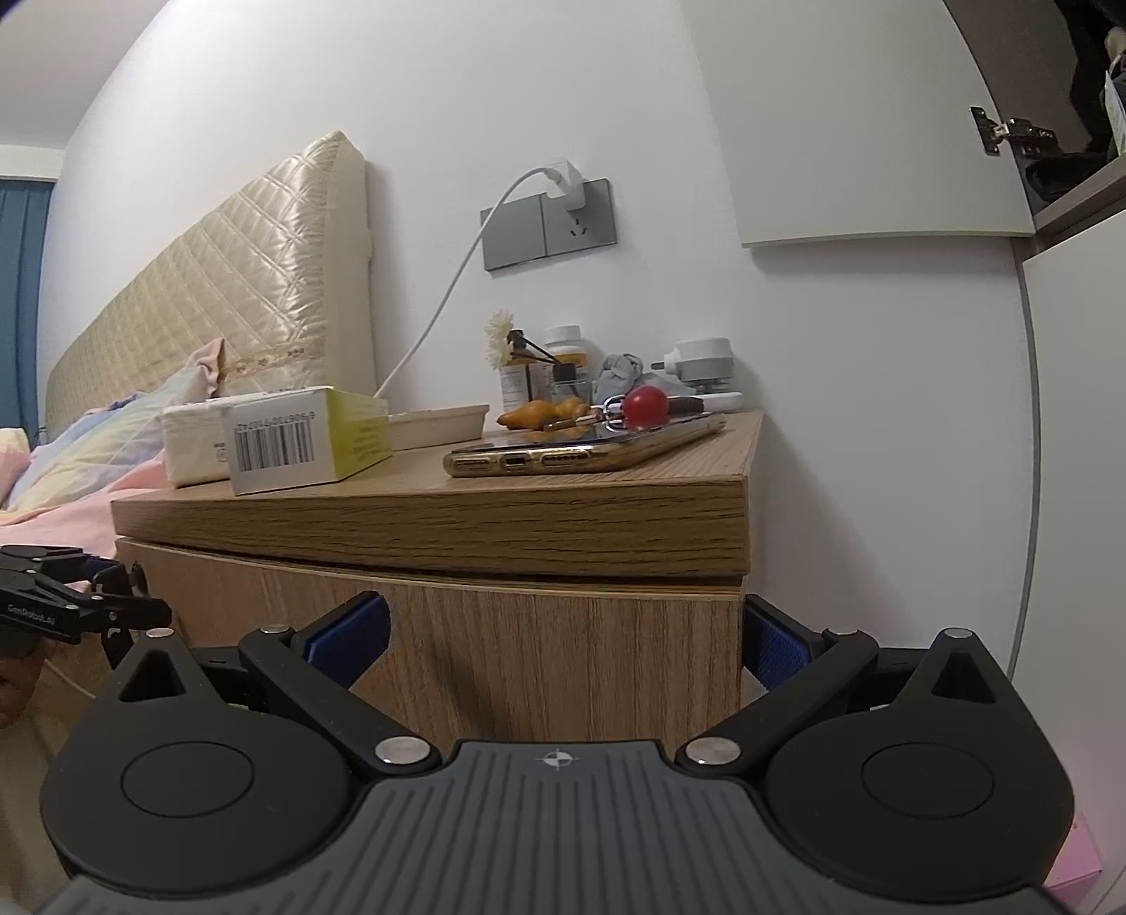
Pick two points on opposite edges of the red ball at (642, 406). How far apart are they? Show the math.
True span ~ 3.4 cm
Opposite edges: (622, 406), (668, 406)
Span in pixels = 668 - 622 = 46 px
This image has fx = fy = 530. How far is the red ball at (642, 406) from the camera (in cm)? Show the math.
Depth = focal length * true span / span in pixels = 530 * 3.4 / 46 = 39.2 cm
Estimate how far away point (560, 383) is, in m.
0.541
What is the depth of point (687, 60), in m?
0.488
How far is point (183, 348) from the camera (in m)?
0.718
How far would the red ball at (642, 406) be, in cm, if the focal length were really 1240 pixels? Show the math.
Depth = focal length * true span / span in pixels = 1240 * 3.4 / 46 = 91.7 cm
